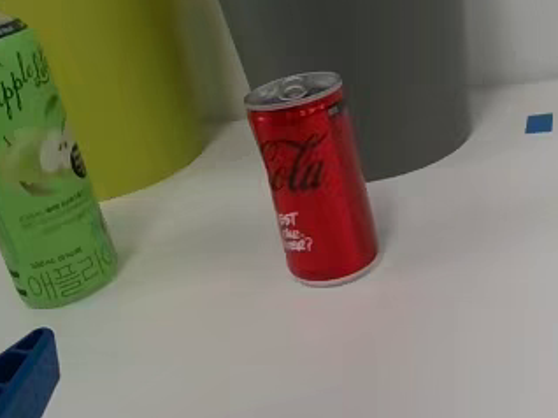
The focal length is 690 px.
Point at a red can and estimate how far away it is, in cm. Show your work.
Pixel: (306, 143)
Edge pixels: (290, 78), (338, 281)
Span in the image = sqrt((338 - 290)^2 + (281 - 78)^2) = 209 px
Actual span: about 11.1 cm
Distance from the camera = focal length * actual span / span in the image = 690 * 11.1 / 209 = 36.6 cm
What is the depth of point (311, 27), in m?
0.448
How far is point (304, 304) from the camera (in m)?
0.362
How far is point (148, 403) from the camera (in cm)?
31.4
